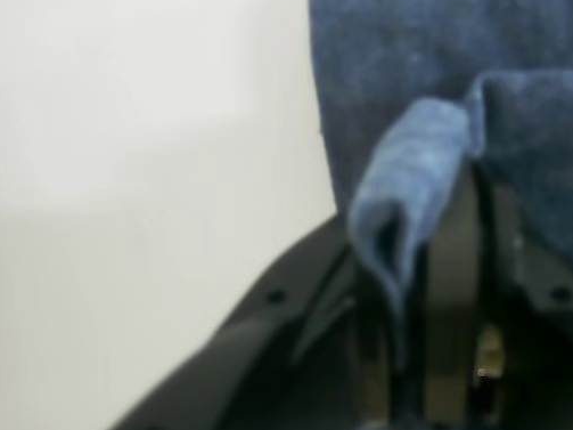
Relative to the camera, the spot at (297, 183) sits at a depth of 15.3cm.
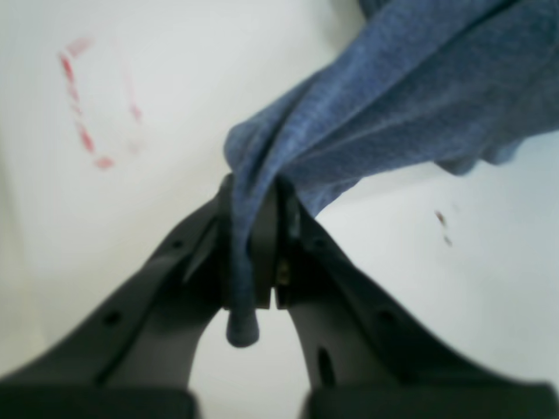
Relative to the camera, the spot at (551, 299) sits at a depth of 20.1cm.
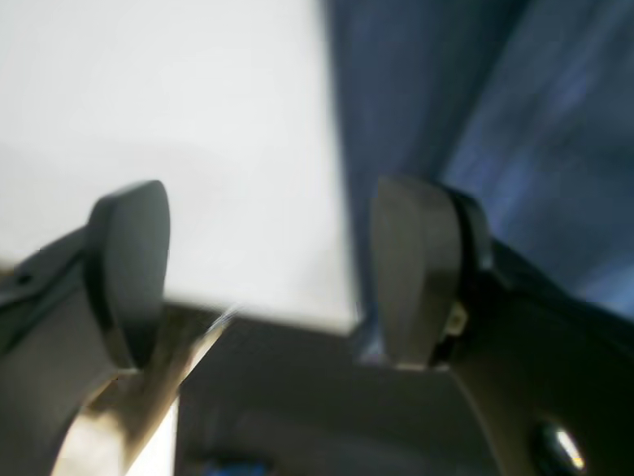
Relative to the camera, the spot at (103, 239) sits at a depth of 8.0cm.
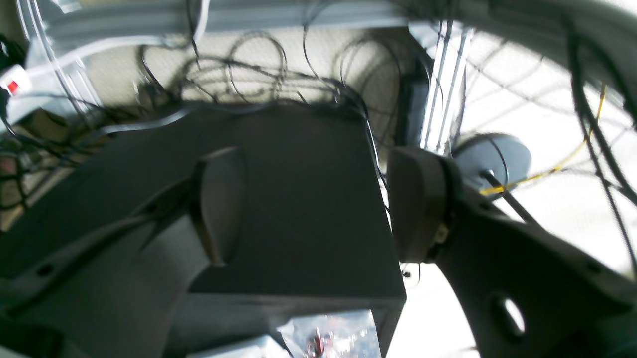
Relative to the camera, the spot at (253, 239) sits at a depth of 30.6cm.
